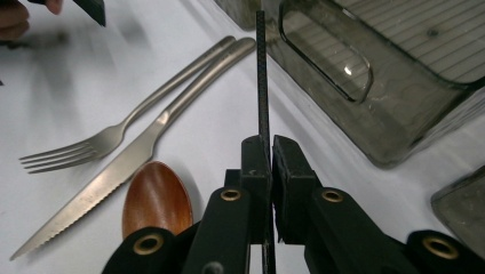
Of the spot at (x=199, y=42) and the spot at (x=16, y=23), the spot at (x=16, y=23) is higher.
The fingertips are 2.1 inches off the work surface.
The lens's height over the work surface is 6.0 inches.
